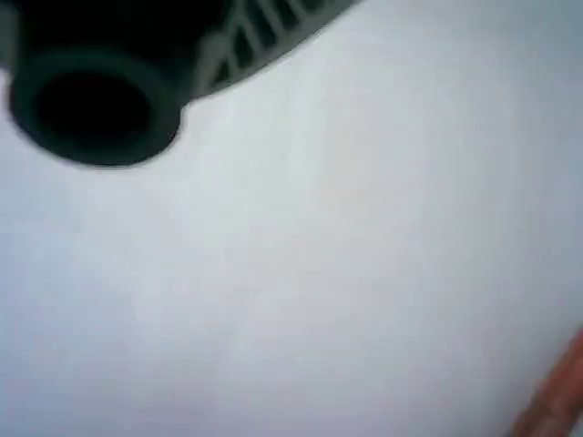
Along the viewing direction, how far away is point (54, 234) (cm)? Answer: Approximately 21.3 cm.
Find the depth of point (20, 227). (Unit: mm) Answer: Somewhere near 210 mm.
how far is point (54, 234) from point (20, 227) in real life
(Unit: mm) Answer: It comes to 16 mm.
